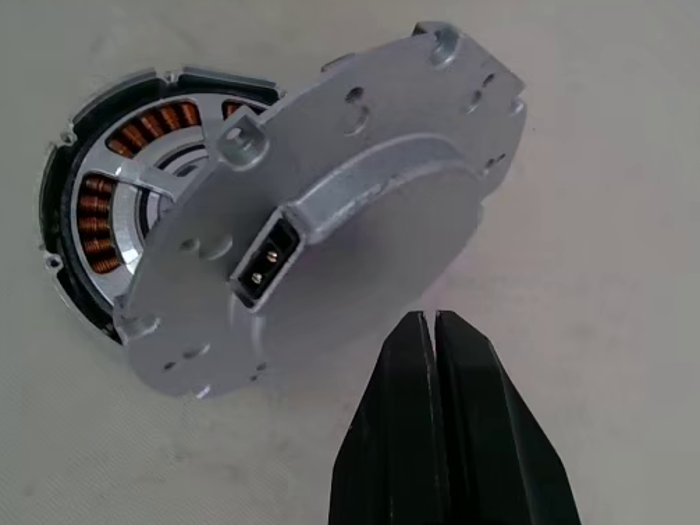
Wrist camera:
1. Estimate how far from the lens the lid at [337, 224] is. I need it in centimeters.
10.1
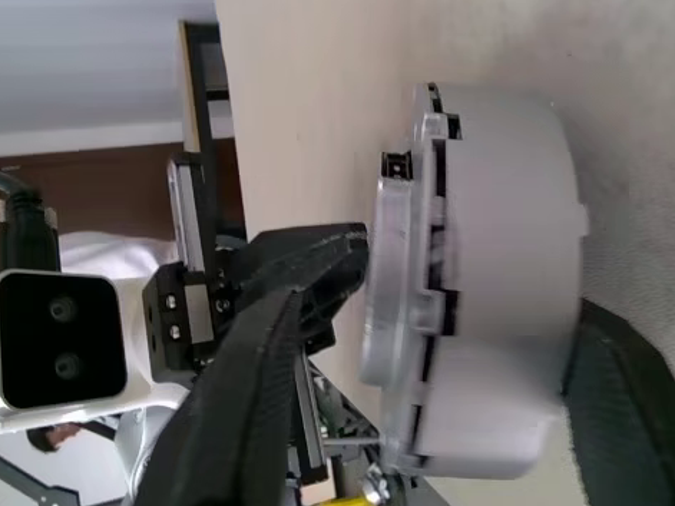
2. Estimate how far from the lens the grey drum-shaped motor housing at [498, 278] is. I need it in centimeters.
8.6
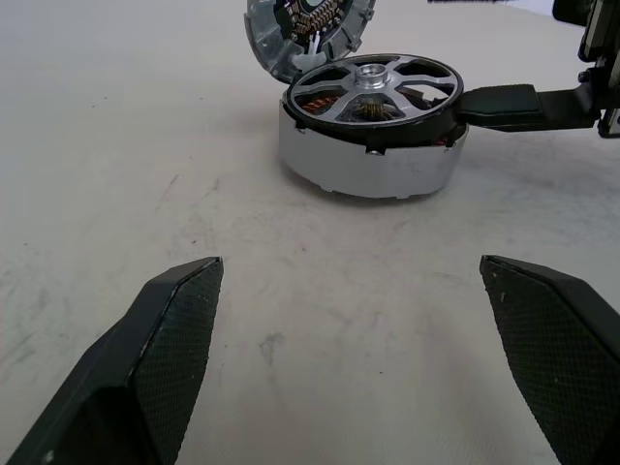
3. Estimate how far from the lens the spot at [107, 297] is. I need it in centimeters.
13.1
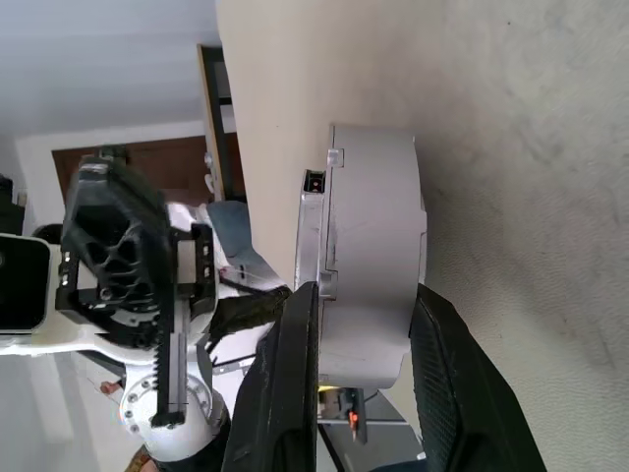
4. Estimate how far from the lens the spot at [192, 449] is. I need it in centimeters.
27.4
